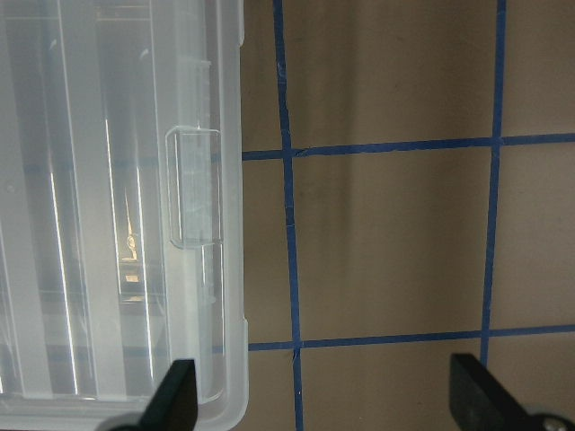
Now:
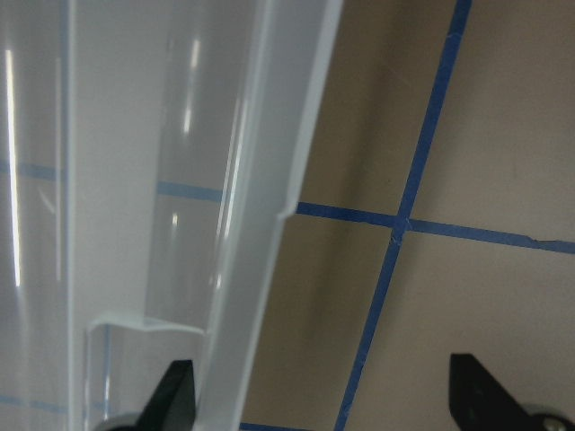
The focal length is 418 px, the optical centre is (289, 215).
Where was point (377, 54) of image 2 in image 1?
[457, 34]
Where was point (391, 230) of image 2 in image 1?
[490, 148]
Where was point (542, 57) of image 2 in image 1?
[558, 13]
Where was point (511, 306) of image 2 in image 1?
out of view
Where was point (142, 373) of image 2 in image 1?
[329, 303]
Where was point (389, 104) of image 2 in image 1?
[471, 63]
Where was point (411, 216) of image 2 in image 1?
[502, 135]
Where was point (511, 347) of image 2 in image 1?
out of view
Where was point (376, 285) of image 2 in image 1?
[489, 192]
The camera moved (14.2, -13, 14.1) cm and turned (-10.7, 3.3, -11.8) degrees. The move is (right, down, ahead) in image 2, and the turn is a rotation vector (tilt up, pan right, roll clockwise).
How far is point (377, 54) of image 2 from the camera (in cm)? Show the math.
Match in image 1: (457, 34)
Lens distortion: small
With the camera's turn undone = (457, 34) rotated by (10.7, -3.3, 11.8) degrees = (488, -21)
Disparity in x = 488 − 377 = 111 px
Pixels from centre = 488 − 289 = 199 px
Depth = (focal length × move right − pixels from centre × move ahead) / disparity = (418 × 14.2 − 199 × 14.1) / 111 = (5935.6 − 2805.9) / 111 = 3129.7 / 111 = 28.2 cm
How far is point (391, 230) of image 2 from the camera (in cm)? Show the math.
Match in image 1: (490, 148)
Lens distortion: small
With the camera's turn undone = (490, 148) rotated by (10.7, -3.3, 11.8) degrees = (486, 110)
Disparity in y = 110 − 230 = -120 px
Pixels from centre = 110 − 215 = -105 px
Depth = (focal length × move down − pixels from centre × move ahead) / disparity = (418 × (-13) − (-105) × 14.1) / (-120) = (-5434 − (-1480.5)) / (-120) = -3953.5 / (-120) = 32.9 cm
